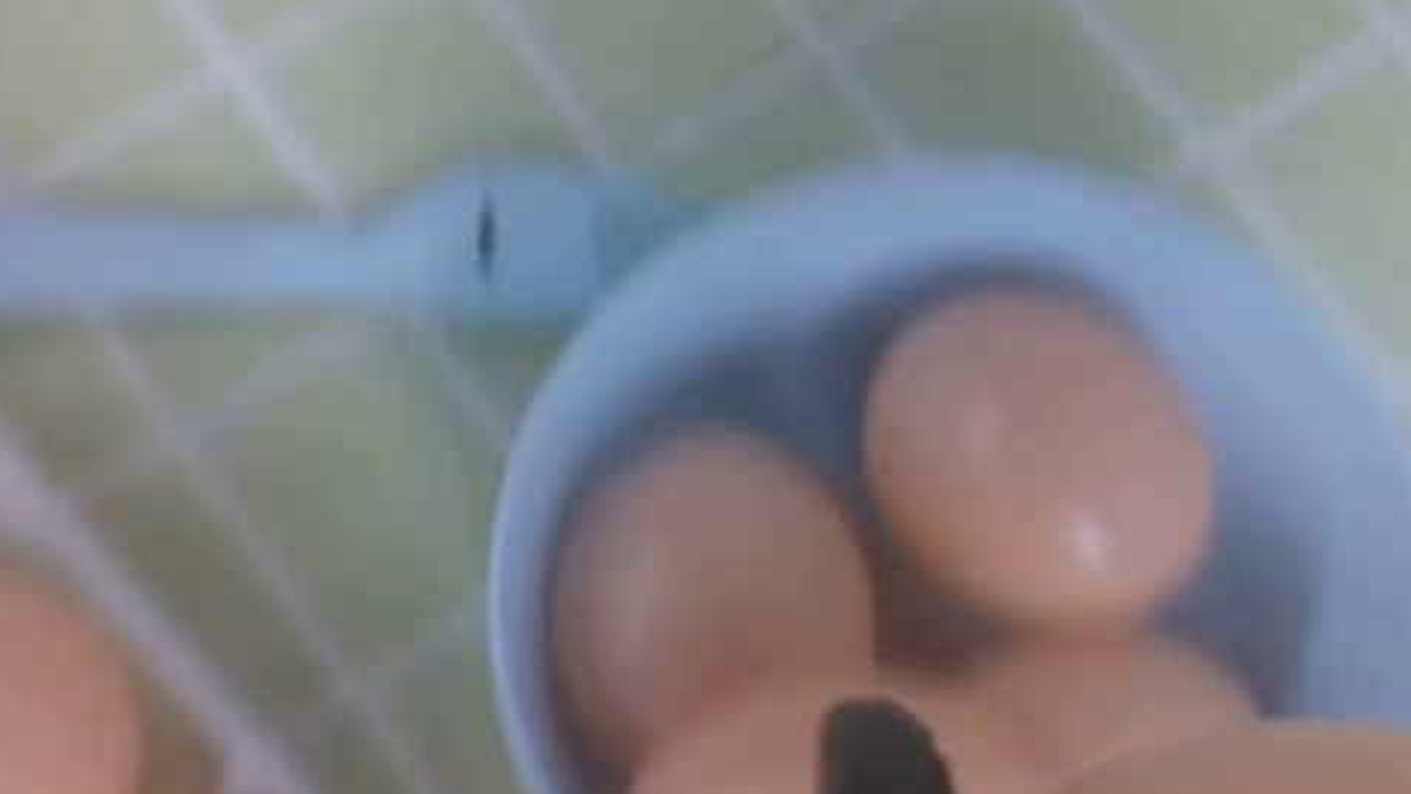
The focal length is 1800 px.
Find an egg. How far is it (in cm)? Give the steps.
Pixel: (1033, 446)
Opposite edges: (866, 458), (1209, 458)
Span in the image = 1209 − 866 = 343 px
True span ≈ 4.7 cm
Distance = focal length × true span ÷ span in the image = 1800 × 4.7 ÷ 343 = 24.7 cm
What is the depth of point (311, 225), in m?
0.290
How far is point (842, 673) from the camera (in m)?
0.231
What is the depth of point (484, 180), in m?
0.288
